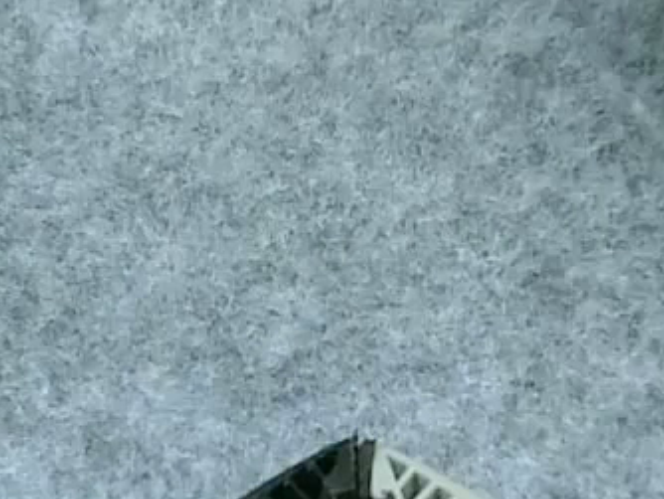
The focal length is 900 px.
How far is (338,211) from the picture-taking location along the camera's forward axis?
134mm

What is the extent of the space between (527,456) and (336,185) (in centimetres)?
4.8

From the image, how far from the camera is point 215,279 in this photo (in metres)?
0.138

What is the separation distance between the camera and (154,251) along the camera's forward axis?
14.1 cm

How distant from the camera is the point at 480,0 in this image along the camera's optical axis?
0.133m

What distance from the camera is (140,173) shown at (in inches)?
5.63

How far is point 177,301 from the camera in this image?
13.9 cm

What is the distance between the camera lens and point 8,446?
0.143 m

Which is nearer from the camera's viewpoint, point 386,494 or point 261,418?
point 386,494

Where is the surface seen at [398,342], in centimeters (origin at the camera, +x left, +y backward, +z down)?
(-1.0, -13.0, 1.3)

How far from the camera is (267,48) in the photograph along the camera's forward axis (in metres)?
0.140

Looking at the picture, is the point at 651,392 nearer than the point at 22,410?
Yes

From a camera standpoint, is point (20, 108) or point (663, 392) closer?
point (663, 392)

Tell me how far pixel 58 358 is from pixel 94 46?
0.049m

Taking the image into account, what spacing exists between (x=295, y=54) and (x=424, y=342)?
48mm

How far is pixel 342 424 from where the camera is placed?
13.0cm

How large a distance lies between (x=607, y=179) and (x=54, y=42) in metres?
0.088

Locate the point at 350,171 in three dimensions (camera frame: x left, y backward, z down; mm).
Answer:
(-3, -135, -11)

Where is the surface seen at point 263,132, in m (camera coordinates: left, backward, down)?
(0.010, -0.139, -0.018)

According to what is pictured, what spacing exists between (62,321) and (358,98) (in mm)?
57

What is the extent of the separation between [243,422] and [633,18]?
0.264 feet
